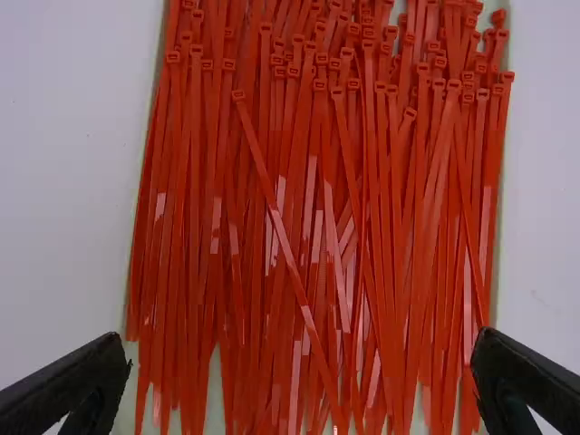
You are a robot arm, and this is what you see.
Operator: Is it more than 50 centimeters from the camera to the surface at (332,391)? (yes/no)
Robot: No.
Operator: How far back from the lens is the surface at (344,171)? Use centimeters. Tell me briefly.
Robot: From the lens, the surface at (344,171) is about 25.2 centimeters away.
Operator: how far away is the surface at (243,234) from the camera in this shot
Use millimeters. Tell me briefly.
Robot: The estimated depth of the surface at (243,234) from the camera is 243 millimeters.
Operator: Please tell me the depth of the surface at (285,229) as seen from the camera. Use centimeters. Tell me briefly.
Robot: From the lens, the surface at (285,229) is about 24.2 centimeters away.
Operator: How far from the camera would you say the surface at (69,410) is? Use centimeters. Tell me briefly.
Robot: The range from the camera to the surface at (69,410) is 7.2 centimeters.
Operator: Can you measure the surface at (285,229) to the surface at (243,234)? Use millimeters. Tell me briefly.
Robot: The 3D distance between the surface at (285,229) and the surface at (243,234) comes to 29 millimeters.
